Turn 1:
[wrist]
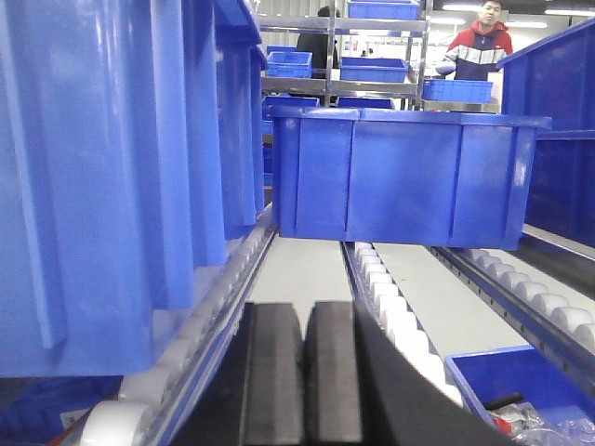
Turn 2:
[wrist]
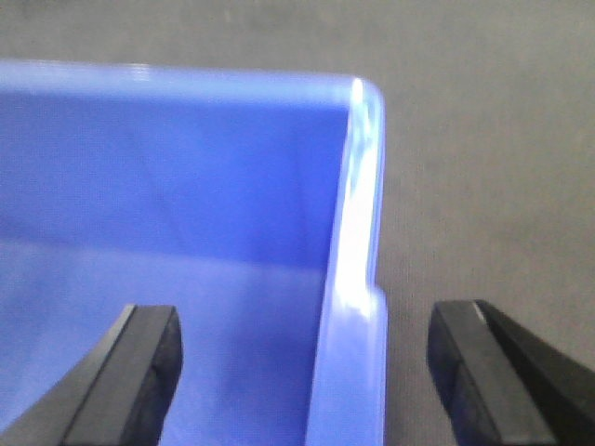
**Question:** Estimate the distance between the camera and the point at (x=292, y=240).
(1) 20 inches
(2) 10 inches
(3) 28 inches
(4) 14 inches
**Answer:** 4

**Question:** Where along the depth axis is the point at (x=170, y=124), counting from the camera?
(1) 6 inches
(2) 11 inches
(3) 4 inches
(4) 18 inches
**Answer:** 2

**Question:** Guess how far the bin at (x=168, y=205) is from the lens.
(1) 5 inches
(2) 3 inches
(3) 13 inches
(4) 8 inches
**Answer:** 3

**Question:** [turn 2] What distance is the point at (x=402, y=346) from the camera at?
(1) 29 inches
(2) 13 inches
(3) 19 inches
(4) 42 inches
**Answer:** 2

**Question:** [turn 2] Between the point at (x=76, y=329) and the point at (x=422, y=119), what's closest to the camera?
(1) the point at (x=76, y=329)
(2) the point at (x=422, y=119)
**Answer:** 1

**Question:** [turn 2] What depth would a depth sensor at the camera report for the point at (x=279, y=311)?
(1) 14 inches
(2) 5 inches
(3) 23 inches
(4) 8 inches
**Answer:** 1

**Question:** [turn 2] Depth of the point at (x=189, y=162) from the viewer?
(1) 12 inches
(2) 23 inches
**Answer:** 1

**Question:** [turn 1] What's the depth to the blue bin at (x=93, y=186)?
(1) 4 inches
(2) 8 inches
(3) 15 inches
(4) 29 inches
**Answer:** 2

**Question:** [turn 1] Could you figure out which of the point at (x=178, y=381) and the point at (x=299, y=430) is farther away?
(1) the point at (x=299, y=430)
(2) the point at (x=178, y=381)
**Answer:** 2

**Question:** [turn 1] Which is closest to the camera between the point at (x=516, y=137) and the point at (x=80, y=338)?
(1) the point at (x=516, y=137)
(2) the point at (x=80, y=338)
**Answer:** 2

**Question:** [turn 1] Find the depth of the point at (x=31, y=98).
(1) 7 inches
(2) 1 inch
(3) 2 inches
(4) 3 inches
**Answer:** 1

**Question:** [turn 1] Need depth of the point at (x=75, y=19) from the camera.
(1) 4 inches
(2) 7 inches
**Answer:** 2

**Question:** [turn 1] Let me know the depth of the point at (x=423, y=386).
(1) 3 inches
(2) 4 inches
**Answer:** 1

